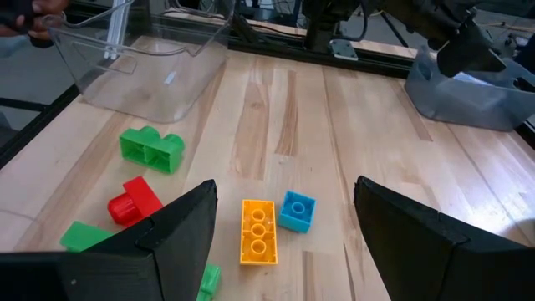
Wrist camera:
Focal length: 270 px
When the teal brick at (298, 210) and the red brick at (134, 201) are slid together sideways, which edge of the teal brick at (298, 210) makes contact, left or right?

Left

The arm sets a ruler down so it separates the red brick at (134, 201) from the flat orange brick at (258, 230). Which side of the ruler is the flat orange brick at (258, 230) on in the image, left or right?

Right

